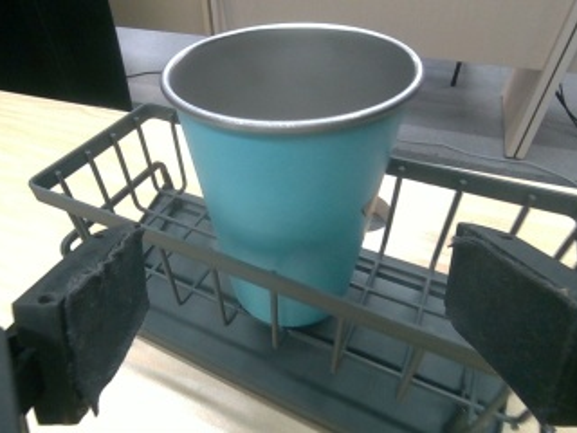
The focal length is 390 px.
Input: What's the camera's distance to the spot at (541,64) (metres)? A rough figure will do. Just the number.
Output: 1.35
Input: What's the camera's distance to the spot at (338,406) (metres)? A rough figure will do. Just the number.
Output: 0.19
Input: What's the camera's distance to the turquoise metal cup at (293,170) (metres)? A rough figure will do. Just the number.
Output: 0.11
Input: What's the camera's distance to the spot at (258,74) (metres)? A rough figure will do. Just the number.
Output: 0.17
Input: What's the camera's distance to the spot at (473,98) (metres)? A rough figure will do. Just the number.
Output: 1.95
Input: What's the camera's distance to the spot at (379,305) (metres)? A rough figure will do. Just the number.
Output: 0.21
